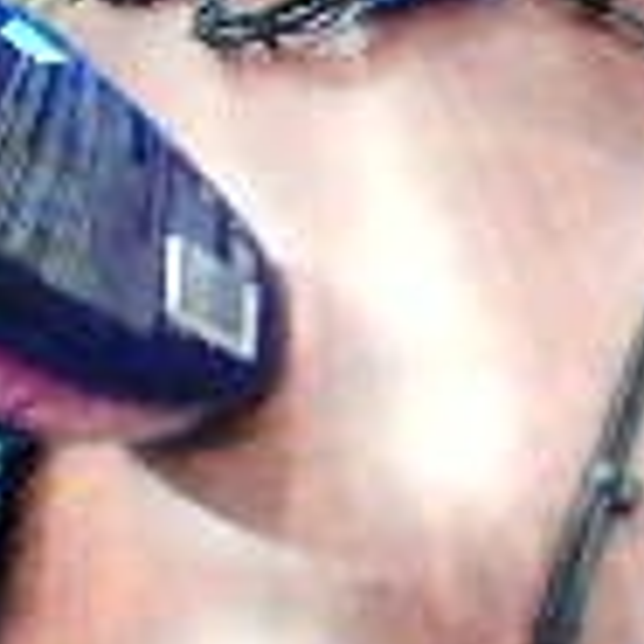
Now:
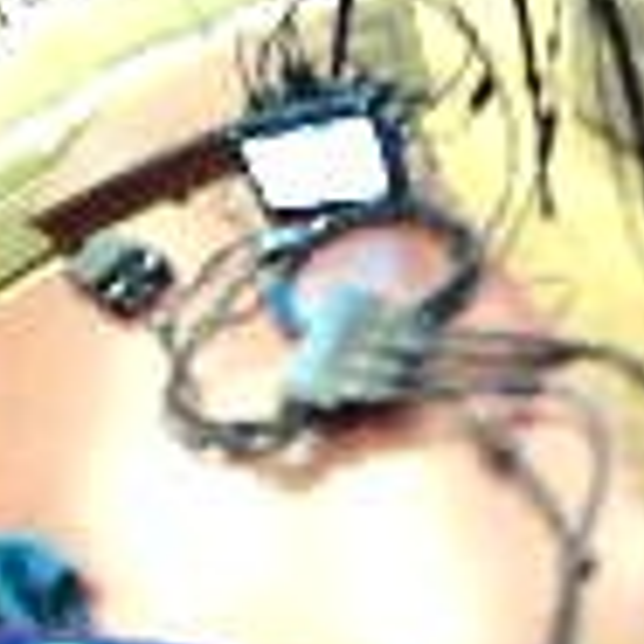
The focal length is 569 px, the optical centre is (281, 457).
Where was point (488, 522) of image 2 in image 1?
[584, 67]
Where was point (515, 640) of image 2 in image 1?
[640, 169]
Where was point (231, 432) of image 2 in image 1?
[274, 20]
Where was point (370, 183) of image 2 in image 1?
out of view
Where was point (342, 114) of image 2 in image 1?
out of view
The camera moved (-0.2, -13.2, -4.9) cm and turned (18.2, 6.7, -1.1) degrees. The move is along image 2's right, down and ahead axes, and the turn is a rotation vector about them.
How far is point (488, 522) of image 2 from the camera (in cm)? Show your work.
Same point in image 1: (584, 67)
Lens distortion: too large to triangulate
Depth by eye ≈ 28.7 cm
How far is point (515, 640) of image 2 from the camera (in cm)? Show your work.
Same point in image 1: (640, 169)
Lens distortion: too large to triangulate
Depth by eye ≈ 24.8 cm
